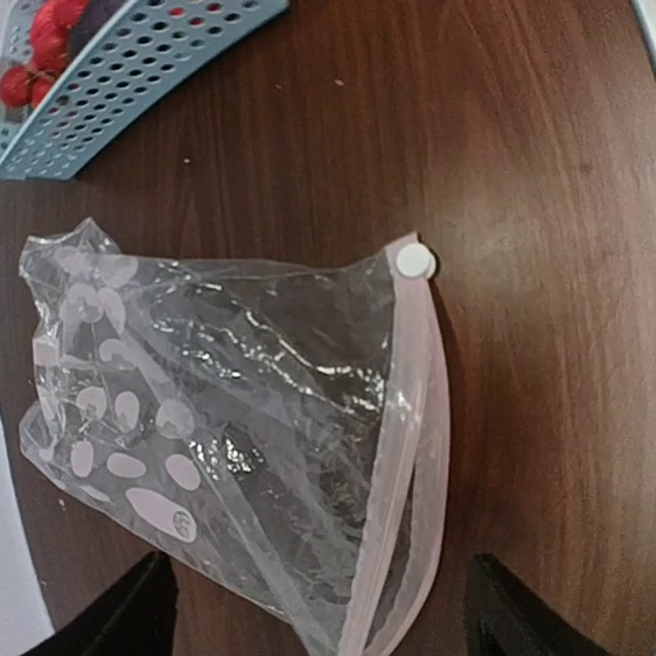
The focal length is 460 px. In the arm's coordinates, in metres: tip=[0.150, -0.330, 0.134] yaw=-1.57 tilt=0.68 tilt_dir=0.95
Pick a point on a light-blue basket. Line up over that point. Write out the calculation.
Light-blue basket: at (156, 41)
Where the gripper would land: (470, 449)
Gap right in the picture ≈ -0.158 m
Gap up in the picture ≈ 0.225 m
Picture right, in the arm's axes = (cos(yaw), sin(yaw)) = (cos(-1.57), sin(-1.57)) = (0.001, -1.000)
Picture up, in the arm's axes = (-sin(yaw), cos(yaw)) = (1.000, 0.001)
Move = gap right · picture right + gap up · picture up = -0.158 · (0.001, -1.000) + 0.225 · (1.000, 0.001) = (0.225, 0.158) m
Target = tip + move = (0.150, -0.330) + (0.225, 0.158) = (0.375, -0.172) m
Length of the move = √(0.225² + 0.158²) = 0.275 m
Lined up already (within 0.02 m)? 0.275 ≥ 0.02, so no
